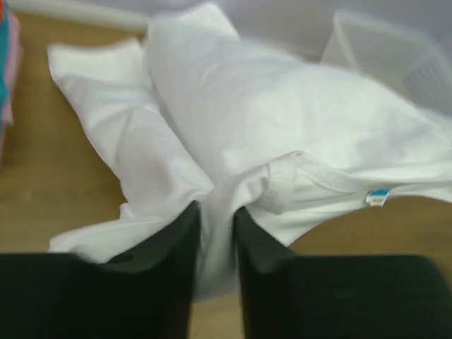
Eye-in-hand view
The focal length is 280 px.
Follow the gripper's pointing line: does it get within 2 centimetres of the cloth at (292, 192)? Nope
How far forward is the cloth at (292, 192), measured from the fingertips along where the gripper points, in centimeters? 0.7 centimetres
